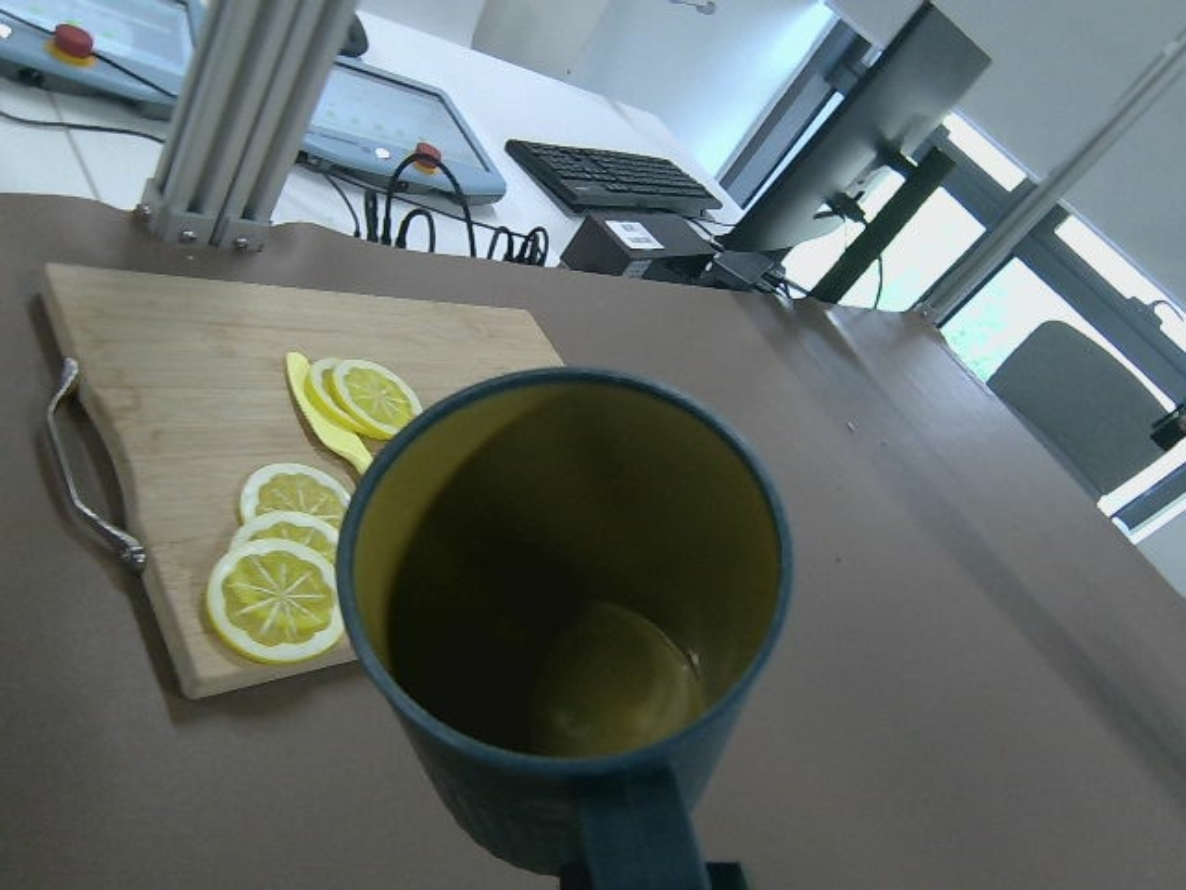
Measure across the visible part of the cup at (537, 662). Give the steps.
Real size: about 9.7 cm
Opposite edges: (485, 848), (618, 375)
Size in the image = sqrt((618 - 485)^2 + (848 - 375)^2) = 491 px
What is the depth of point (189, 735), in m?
0.330
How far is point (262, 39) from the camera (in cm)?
44.7
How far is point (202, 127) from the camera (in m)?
0.470
